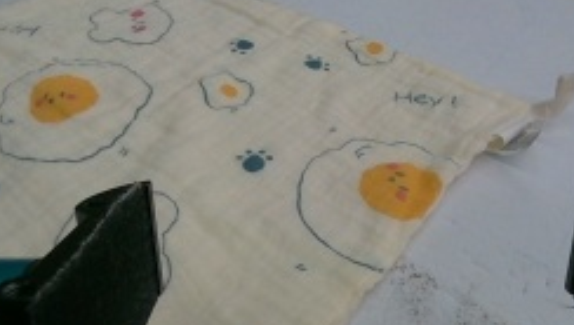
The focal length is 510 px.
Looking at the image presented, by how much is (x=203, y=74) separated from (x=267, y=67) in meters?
0.04

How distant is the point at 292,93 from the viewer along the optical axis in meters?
0.27

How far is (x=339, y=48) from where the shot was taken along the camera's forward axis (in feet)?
1.01

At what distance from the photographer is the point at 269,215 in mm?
210

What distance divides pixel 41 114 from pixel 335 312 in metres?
0.18

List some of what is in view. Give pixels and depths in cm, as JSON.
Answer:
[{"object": "cloth", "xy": [168, 118], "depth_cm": 25.6}]

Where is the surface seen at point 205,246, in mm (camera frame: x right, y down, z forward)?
(-31, 32, 198)

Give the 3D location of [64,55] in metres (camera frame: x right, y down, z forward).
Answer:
(-0.126, -0.061, 0.299)

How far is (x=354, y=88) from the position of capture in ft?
0.91

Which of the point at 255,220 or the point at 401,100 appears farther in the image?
the point at 401,100

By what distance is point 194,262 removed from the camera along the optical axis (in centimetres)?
19.2

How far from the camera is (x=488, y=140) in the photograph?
24.6 cm

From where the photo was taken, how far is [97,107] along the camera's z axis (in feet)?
0.86

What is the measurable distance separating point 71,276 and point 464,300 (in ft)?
0.48

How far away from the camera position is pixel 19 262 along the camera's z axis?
7.9 centimetres

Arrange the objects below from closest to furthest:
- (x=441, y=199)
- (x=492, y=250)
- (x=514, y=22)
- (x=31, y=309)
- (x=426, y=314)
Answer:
(x=31, y=309) < (x=426, y=314) < (x=492, y=250) < (x=441, y=199) < (x=514, y=22)

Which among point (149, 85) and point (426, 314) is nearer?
point (426, 314)

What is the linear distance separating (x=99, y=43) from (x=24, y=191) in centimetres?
12.1
